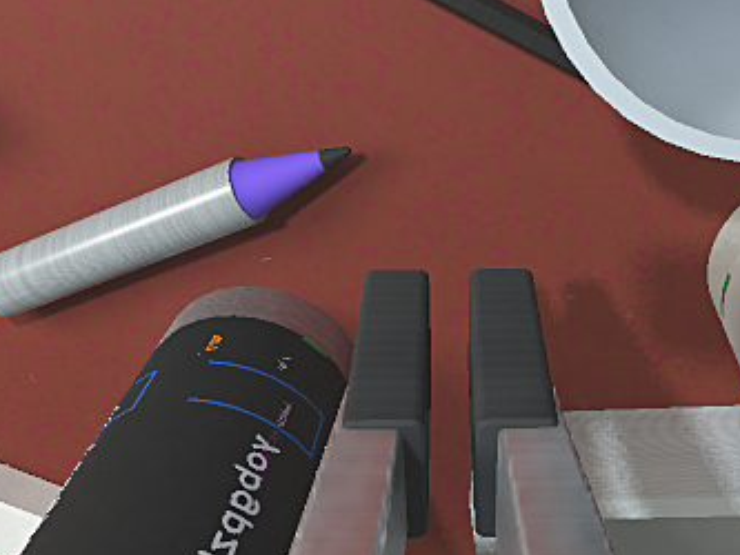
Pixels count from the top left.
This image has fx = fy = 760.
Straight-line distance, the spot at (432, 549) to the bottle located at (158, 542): 14 centimeters.
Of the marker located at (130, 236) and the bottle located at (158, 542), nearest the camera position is the bottle.
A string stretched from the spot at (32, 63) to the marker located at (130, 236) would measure 5 centimeters.
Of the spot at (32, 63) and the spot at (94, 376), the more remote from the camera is the spot at (94, 376).
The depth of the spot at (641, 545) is 26 centimeters.
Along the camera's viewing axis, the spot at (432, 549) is 28 centimeters out.
